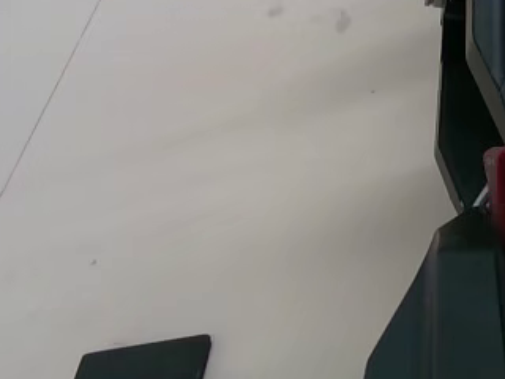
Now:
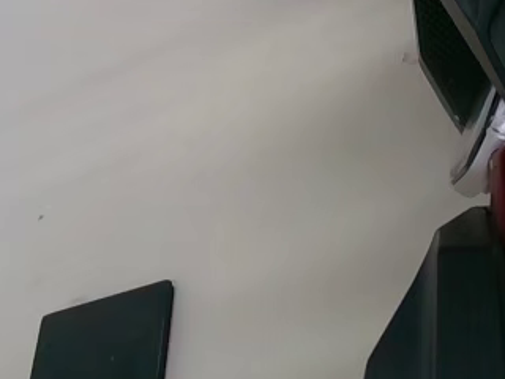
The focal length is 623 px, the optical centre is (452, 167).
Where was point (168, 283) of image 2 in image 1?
[206, 337]
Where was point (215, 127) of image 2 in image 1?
[267, 202]
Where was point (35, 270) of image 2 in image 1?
[81, 311]
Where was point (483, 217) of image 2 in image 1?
on the gripper
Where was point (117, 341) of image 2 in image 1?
out of view
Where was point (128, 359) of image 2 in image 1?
out of view
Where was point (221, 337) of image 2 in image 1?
out of view
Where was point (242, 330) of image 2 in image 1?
out of view
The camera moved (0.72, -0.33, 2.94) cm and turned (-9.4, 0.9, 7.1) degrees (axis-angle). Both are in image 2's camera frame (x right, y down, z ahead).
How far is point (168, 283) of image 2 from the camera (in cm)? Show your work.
In image 1: (206, 337)
Lens distortion: small
Without the rotation = (206, 337) rotated by (9.4, -0.9, -7.1) degrees = (219, 260)
Parallax in x = 219 - 168 = 51 px
Pixels from centre = 219 - 452 = -233 px
Depth = (focal length * move right - pixels from centre * move ahead) / parallax = (623 * 0.72 - (-233) * 2.94) / 51 = (448.56 - (-685.02)) / 51 = 1133.58 / 51 = 22.2 cm
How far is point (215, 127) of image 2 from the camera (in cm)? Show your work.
In image 1: (267, 202)
Lens distortion: small
Without the rotation = (267, 202) rotated by (9.4, -0.9, -7.1) degrees = (256, 123)
Parallax in x = 256 - 215 = 41 px
Pixels from centre = 256 - 452 = -196 px
Depth = (focal length * move right - pixels from centre * move ahead) / parallax = (623 * 0.72 - (-196) * 2.94) / 41 = (448.56 - (-576.24)) / 41 = 1024.8 / 41 = 25.0 cm
